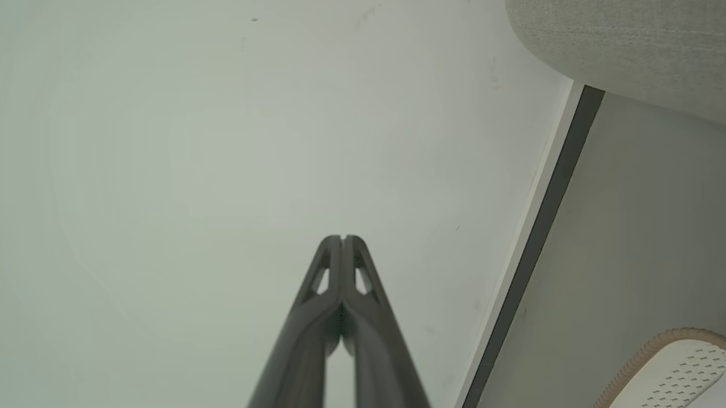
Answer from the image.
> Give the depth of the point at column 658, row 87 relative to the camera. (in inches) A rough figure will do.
~9 in
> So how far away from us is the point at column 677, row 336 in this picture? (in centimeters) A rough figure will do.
~35 cm
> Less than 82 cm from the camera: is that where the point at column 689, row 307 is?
Yes
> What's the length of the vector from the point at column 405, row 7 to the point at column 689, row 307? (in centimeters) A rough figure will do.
~58 cm
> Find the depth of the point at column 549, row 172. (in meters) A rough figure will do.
~0.71 m
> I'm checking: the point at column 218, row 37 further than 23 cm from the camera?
Yes
